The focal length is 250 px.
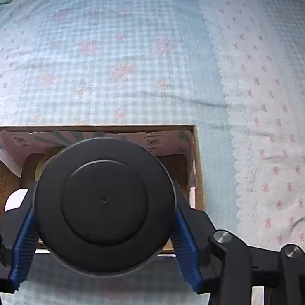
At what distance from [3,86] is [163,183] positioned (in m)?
0.564

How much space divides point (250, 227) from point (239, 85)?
0.265 meters

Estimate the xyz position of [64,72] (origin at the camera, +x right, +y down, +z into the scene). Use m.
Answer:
(-0.187, -0.172, 0.503)

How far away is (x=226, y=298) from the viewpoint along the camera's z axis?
5.7 centimetres

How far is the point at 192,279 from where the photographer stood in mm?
72

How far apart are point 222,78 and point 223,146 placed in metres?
0.141

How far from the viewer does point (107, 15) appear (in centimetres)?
55.7

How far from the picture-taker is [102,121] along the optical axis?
18.14 inches

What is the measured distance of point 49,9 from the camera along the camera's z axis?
0.585m

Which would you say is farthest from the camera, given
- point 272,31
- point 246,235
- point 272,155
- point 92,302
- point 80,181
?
point 272,31

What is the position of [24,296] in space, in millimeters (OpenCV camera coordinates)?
(-201, 255, 343)

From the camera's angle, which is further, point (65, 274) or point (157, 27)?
point (157, 27)

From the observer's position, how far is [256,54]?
49.5 centimetres

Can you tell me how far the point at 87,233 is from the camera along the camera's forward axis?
0.250 feet

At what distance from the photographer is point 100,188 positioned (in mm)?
82

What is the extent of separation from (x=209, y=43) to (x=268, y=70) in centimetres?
14.4

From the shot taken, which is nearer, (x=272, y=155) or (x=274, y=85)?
(x=272, y=155)
